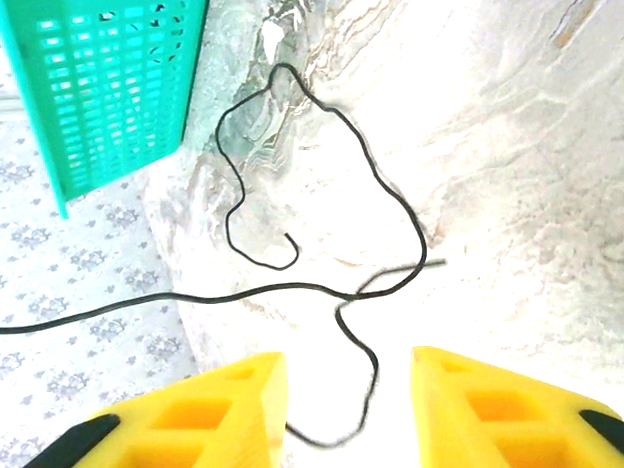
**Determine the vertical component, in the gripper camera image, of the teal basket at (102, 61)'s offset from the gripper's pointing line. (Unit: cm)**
up by 4.9 cm

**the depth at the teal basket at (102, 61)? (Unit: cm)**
23.1 cm

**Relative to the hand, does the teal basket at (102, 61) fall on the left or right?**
left

